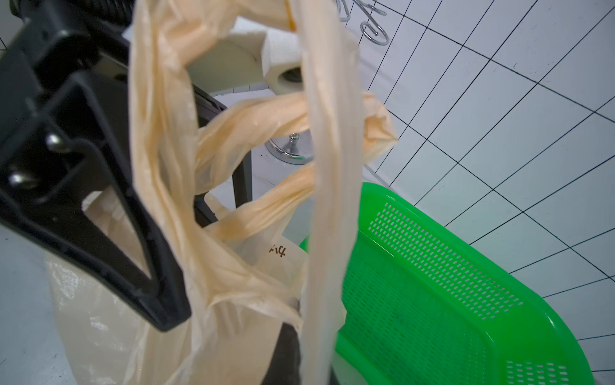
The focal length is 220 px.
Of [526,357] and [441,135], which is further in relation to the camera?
[441,135]

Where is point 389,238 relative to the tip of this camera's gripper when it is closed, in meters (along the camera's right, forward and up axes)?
(0.176, 0.322, -0.034)

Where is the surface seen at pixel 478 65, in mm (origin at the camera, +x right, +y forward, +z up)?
(324, 386, 212)

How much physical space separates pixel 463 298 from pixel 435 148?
0.925 feet

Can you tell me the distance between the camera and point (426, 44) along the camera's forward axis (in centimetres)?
43.4

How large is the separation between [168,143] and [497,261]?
607 mm

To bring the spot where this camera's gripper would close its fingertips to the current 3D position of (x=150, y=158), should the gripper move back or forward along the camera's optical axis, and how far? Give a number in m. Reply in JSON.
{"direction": "back", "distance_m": 0.034}

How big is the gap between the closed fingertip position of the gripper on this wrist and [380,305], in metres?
0.322

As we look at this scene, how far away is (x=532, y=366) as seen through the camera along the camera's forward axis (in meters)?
0.308

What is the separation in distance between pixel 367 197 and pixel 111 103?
386 mm

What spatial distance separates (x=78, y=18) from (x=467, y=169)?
56.0cm

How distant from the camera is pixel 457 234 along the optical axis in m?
0.488

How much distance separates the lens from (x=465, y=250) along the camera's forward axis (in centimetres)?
35.4

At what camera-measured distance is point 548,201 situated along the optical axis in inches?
14.45

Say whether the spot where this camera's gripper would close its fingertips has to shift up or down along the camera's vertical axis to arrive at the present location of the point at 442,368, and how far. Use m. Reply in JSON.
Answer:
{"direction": "down", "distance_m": 0.196}

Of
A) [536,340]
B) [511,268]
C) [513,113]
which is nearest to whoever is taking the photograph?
[536,340]

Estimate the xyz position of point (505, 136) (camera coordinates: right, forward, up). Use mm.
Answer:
(372, 385, 93)

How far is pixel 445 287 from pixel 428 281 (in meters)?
0.028

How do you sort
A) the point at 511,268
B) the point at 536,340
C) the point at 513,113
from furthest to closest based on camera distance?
the point at 511,268 → the point at 513,113 → the point at 536,340

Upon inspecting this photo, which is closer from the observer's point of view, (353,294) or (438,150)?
(353,294)

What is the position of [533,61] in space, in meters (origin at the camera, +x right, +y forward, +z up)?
(0.369, 0.337, 0.192)

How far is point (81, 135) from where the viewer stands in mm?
62

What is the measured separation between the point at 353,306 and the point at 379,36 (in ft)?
1.771

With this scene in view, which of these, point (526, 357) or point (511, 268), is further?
point (511, 268)

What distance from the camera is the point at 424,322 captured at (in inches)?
14.18

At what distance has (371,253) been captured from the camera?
0.418 m

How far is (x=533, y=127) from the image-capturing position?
0.357 metres
